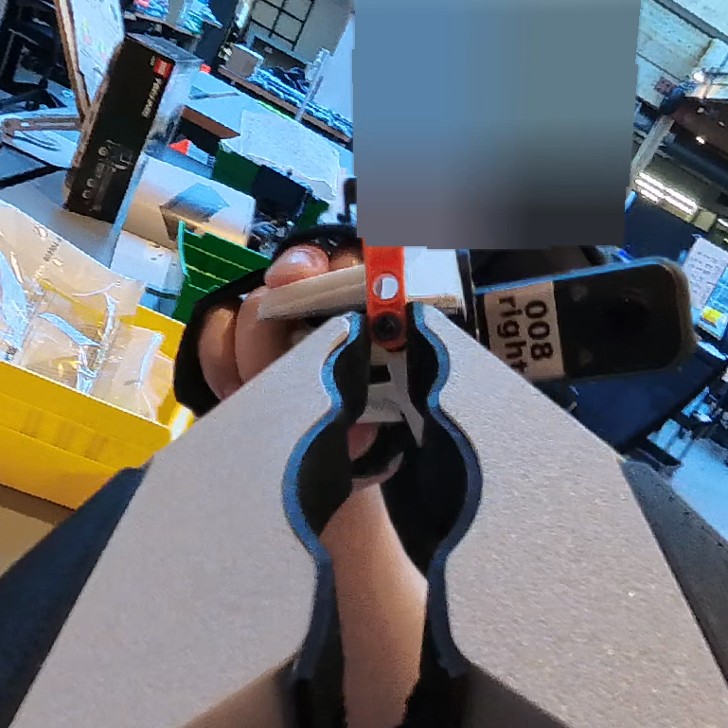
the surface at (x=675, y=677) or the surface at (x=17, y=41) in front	The surface at (x=675, y=677).
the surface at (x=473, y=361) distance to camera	4.5 inches.
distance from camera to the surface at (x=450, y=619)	2.9 inches.
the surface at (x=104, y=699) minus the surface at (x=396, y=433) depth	-6.8 inches.
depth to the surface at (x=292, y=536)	3.3 inches.
